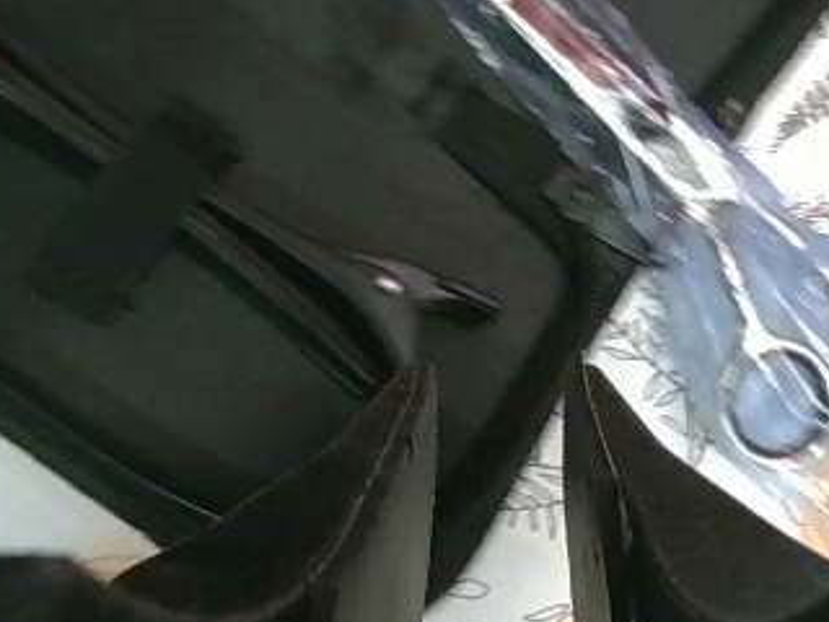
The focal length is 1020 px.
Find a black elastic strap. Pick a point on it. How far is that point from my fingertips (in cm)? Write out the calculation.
Where the fingertips would meet: pixel (499, 389), depth ≈ 14.9 cm
Black elastic strap: pixel (112, 234), depth ≈ 20.1 cm
Forward = object depth - fingertip depth = 20.1 - 14.9 = 5.2 cm
Right of the fingertips ≈ -7.7 cm
Down from the fingertips ≈ -2.4 cm
Total distance = √(forward² + right² + down²) = √(5.2² + (-7.7)² + (-2.4)²) = 9.6 cm
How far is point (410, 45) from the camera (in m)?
0.21
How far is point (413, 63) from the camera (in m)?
0.21
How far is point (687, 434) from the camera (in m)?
0.22
